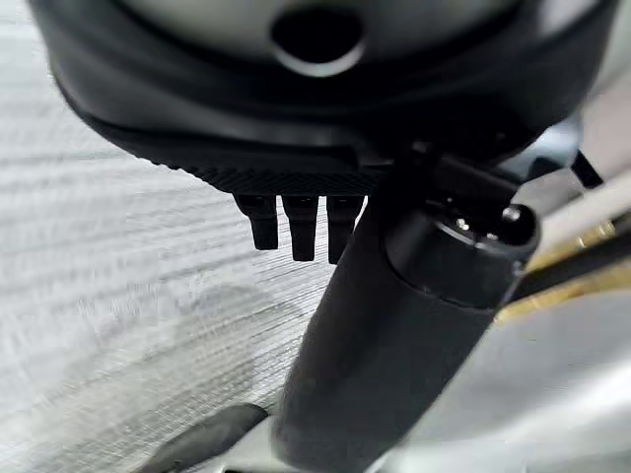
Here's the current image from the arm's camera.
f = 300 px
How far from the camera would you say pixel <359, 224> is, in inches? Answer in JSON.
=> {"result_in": 2.9}
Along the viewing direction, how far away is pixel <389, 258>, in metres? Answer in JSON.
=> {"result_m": 0.063}
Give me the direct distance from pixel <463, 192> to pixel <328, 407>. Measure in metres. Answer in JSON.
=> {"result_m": 0.072}
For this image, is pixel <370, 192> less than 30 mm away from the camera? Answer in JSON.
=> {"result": false}
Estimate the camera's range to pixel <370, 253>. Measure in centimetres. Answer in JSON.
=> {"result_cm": 6.8}
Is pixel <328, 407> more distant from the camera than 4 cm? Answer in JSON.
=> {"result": true}
